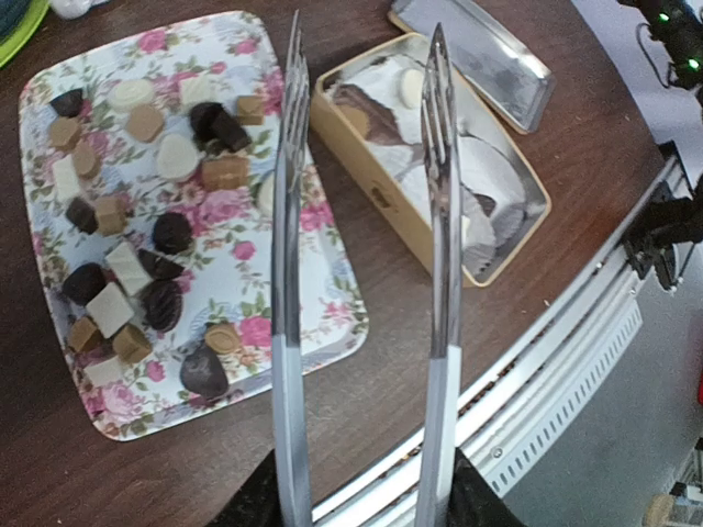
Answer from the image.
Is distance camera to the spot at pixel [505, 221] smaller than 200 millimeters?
no
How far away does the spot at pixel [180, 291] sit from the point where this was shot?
It's roughly 229 millimeters from the lens.
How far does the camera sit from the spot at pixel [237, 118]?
Roughly 246 millimeters from the viewpoint.
